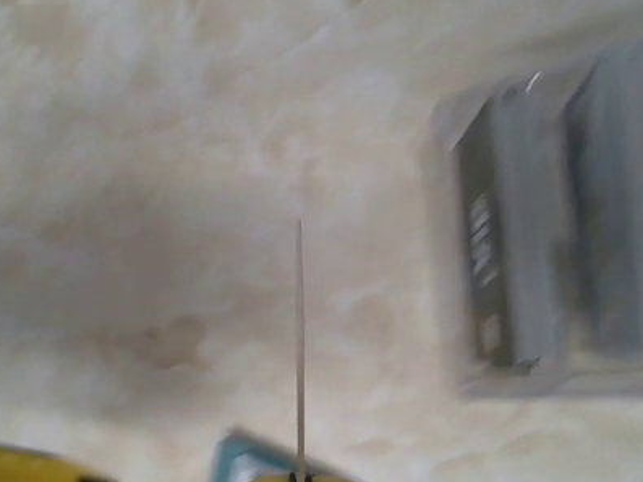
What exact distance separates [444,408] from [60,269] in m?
0.23

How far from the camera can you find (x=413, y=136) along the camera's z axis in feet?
0.91

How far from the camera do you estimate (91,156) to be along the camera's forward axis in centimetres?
36.4

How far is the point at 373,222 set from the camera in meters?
0.28

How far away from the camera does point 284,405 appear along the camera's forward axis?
28.7 cm

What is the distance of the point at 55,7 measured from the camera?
15.58 inches

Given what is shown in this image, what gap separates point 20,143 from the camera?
1.297 feet

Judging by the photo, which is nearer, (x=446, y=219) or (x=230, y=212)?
(x=446, y=219)

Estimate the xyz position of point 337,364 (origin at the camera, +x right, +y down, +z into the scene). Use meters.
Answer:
(0.007, 0.054, 0.278)

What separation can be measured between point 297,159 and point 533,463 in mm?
165

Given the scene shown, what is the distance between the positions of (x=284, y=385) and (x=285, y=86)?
0.466ft

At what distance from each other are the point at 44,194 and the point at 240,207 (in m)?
0.14

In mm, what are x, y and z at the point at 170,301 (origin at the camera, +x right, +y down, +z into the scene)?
(-77, 31, 324)

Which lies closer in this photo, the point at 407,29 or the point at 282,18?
the point at 407,29

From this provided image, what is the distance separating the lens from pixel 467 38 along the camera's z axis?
27.2 centimetres

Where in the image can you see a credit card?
[300,346]

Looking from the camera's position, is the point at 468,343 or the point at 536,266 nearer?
the point at 536,266

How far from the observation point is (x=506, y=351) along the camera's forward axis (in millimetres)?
207
